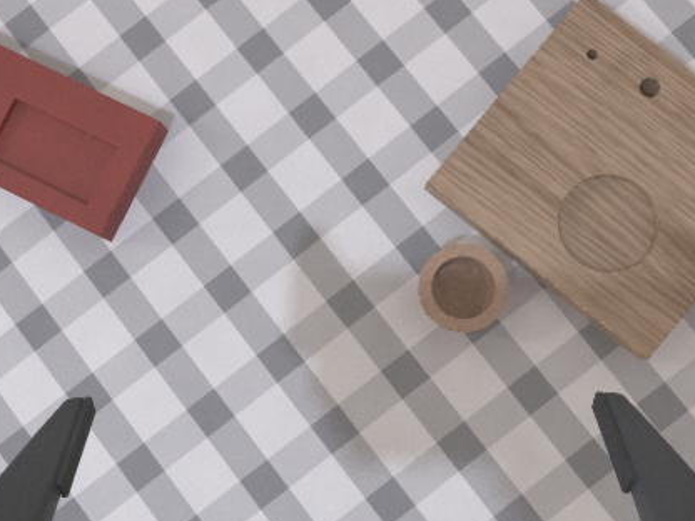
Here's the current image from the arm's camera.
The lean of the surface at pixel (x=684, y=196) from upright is 90°.
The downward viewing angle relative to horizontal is 83°.
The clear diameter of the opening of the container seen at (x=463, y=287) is 2.3 centimetres.
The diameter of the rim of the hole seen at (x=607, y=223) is 3.7 centimetres.
